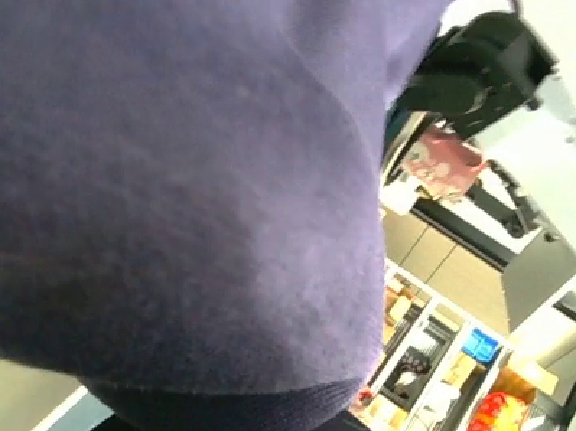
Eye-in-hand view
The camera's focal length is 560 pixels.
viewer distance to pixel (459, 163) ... 82 cm
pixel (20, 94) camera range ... 6 cm
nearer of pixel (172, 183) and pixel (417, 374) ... pixel (172, 183)
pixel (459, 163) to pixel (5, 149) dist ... 81 cm
